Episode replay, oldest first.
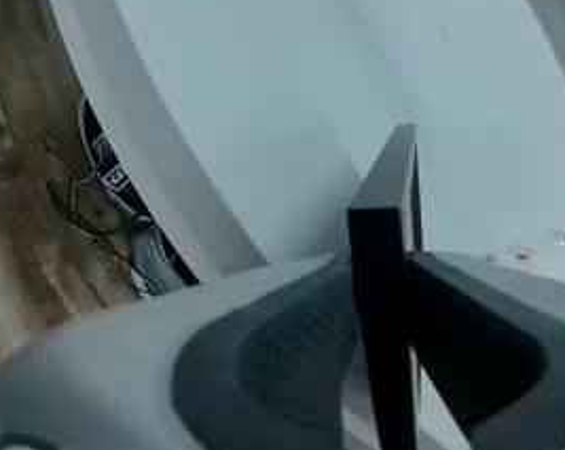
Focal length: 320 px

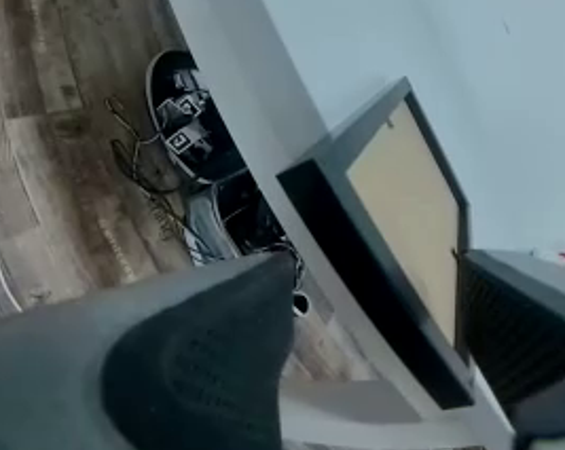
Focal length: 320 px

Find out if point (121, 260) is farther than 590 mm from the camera Yes.
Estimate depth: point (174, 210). 890 mm.
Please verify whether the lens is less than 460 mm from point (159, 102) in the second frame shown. No.
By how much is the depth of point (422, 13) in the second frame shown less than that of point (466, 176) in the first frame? 203 mm.
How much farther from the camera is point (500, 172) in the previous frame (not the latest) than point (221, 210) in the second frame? 130 mm.
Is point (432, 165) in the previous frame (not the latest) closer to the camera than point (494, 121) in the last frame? No.
